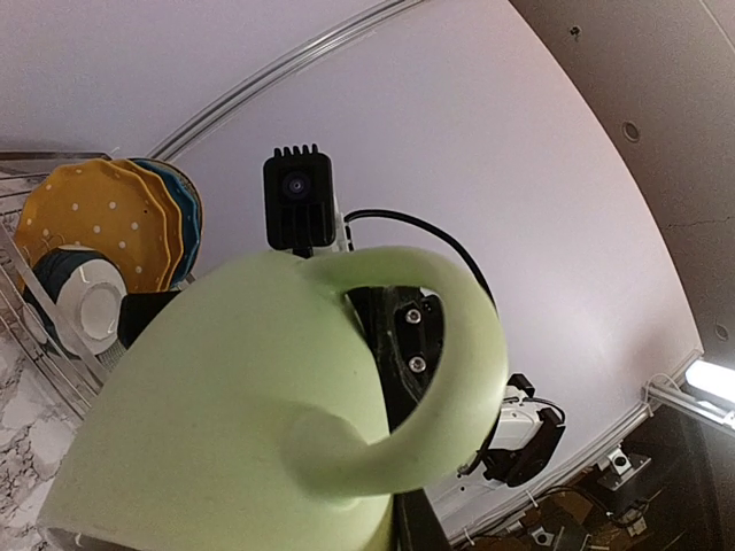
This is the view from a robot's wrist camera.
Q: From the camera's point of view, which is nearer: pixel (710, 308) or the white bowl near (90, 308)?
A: white bowl near (90, 308)
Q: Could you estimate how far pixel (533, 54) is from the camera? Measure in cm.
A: 67.8
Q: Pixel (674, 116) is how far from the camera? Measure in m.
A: 1.381
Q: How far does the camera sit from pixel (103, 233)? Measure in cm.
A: 35.5
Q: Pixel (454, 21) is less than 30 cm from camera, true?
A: no
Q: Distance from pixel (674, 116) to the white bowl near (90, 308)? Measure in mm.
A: 2205
